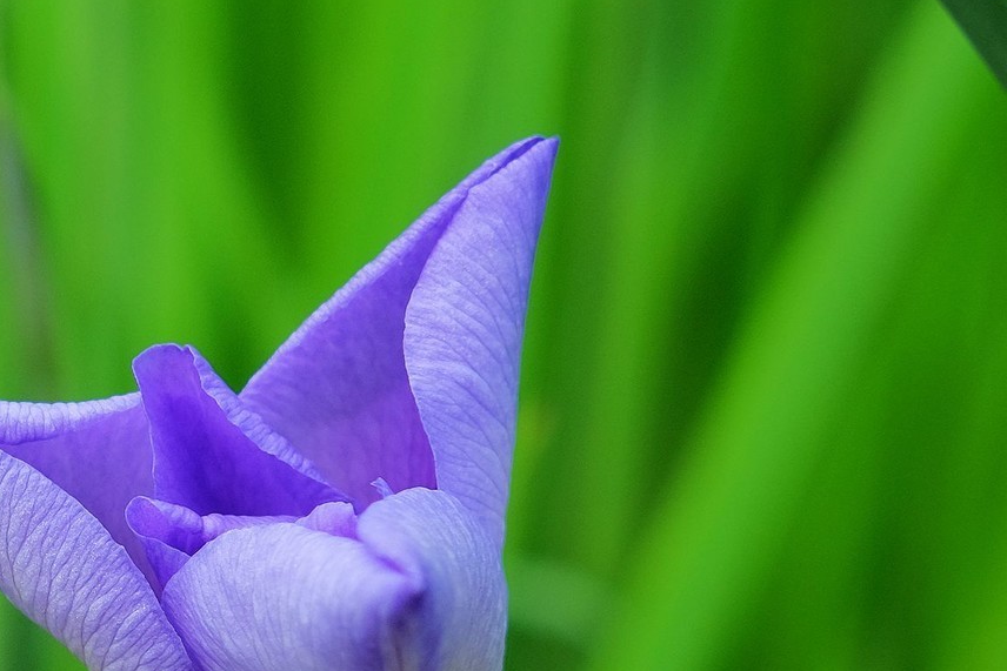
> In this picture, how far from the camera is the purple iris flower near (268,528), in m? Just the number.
0.193
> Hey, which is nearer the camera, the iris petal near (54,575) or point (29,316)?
iris petal near (54,575)
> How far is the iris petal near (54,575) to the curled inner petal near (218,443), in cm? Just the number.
2.3
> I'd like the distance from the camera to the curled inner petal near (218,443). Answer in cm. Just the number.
21.4
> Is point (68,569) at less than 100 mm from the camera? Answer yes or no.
no
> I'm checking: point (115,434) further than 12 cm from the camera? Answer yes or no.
yes
